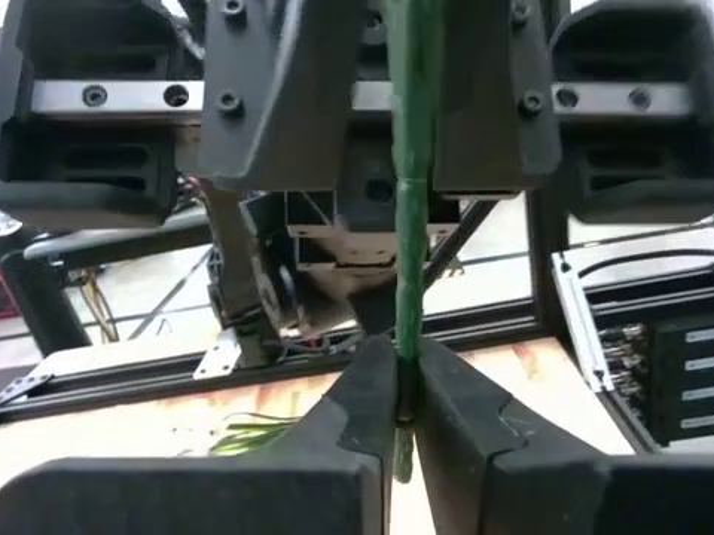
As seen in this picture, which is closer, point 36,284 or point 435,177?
point 435,177

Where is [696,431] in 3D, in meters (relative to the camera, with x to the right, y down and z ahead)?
(0.427, 0.207, 0.595)

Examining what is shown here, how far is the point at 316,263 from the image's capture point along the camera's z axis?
0.569 feet

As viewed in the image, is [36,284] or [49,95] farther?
[36,284]

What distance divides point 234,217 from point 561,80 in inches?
15.65

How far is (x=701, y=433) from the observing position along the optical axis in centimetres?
59.5

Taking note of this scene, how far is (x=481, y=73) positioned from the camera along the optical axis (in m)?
0.083

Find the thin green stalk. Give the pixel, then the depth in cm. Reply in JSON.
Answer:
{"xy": [402, 349], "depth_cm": 9.5}

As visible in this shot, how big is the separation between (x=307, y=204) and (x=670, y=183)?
0.096m

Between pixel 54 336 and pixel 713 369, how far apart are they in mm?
1603

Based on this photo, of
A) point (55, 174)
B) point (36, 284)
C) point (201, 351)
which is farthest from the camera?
point (36, 284)

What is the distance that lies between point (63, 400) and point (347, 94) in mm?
686

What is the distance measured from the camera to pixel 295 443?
61mm

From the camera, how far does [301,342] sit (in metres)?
0.621

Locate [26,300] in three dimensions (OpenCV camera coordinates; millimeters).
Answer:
(-956, 97, 1384)

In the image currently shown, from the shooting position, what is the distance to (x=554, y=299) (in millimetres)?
543

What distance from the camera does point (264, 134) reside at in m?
0.091

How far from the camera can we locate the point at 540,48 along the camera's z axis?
11.3cm
